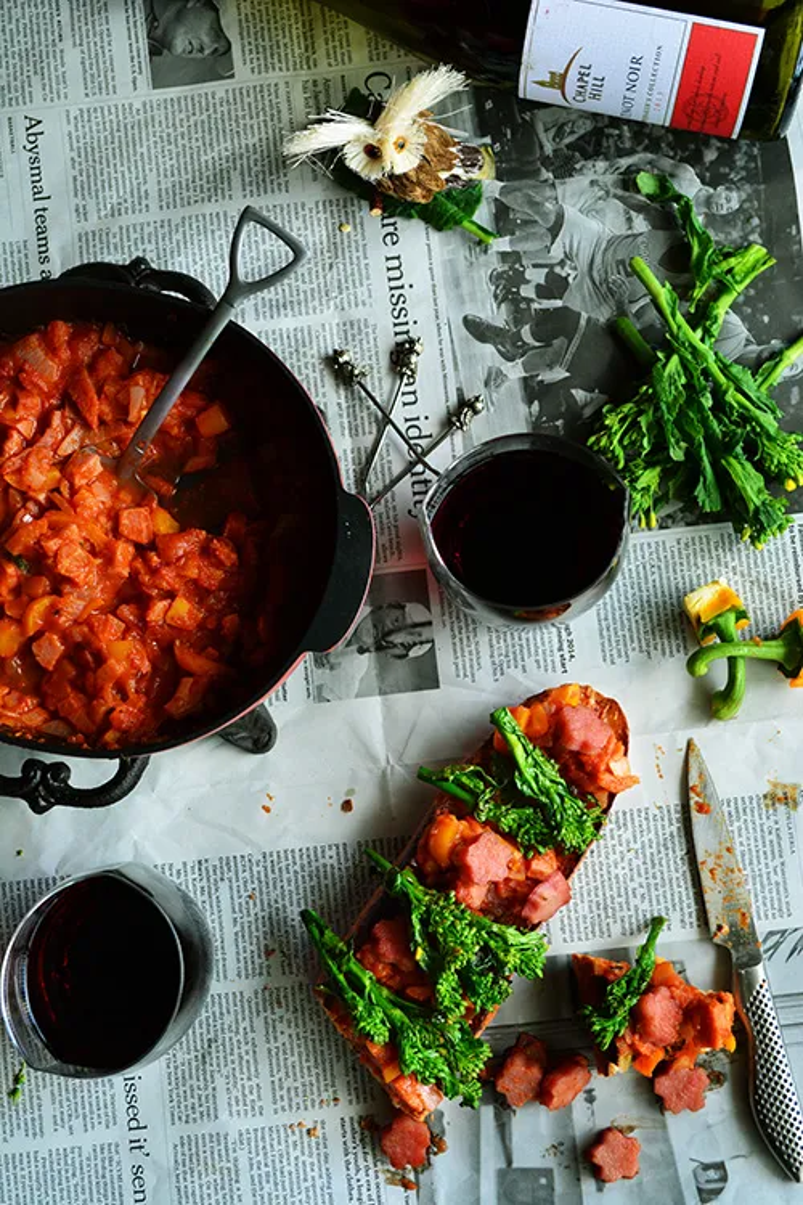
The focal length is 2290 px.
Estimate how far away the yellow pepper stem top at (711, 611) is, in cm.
104.2
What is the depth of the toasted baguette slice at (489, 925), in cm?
102.0
